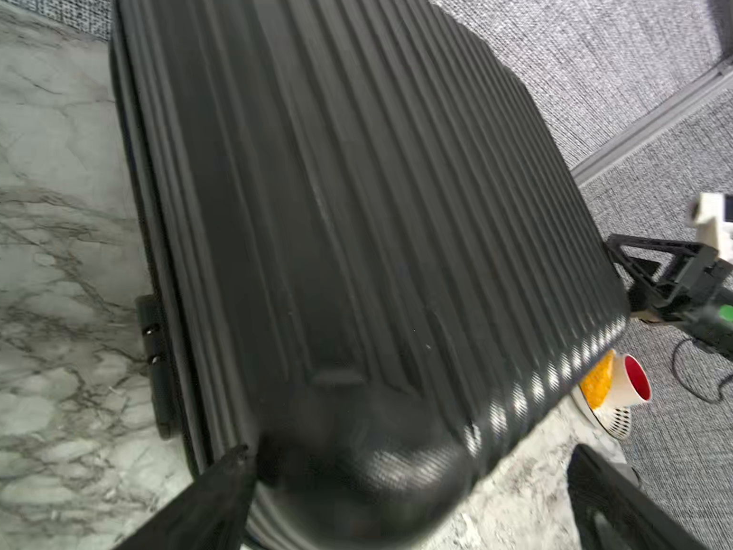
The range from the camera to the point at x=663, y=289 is 27 cm.
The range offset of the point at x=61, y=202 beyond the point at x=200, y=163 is 15 cm.
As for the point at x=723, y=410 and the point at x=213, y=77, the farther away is the point at x=723, y=410.
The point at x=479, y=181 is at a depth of 19 cm.
